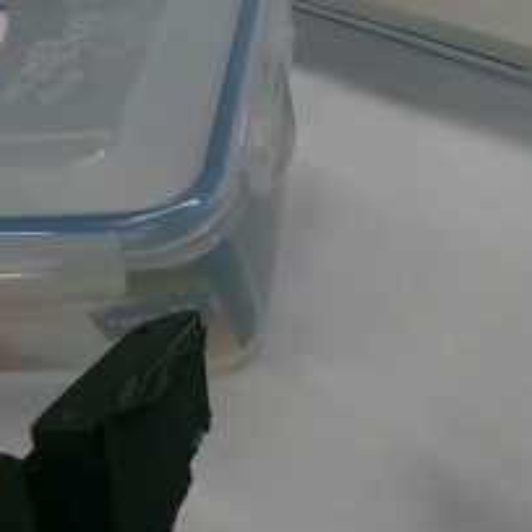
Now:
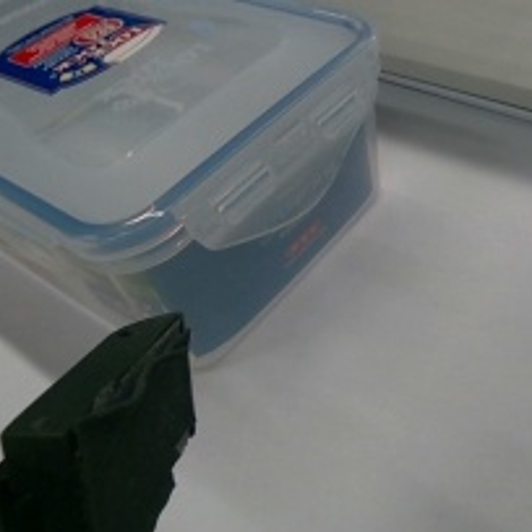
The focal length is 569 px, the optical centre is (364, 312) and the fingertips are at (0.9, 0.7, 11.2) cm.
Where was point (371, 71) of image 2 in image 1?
[288, 2]
